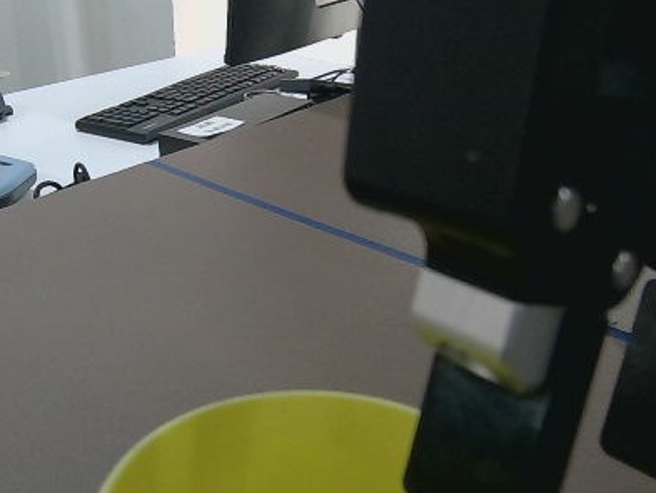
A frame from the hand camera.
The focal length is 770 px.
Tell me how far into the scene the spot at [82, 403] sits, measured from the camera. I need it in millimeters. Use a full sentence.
The range from the camera to the spot at [82, 403] is 404 mm.
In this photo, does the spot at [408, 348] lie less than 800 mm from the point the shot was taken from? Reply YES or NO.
YES
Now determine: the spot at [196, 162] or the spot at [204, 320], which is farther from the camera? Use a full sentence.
Between the spot at [196, 162] and the spot at [204, 320], the greater distance from the camera belongs to the spot at [196, 162].
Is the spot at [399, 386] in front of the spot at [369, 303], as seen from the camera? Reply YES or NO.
YES
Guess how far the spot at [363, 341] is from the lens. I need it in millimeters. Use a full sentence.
The distance from the camera to the spot at [363, 341] comes out to 468 mm.
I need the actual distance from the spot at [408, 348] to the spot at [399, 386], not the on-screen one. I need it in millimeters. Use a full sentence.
The real-world distance between the spot at [408, 348] and the spot at [399, 386] is approximately 40 mm.
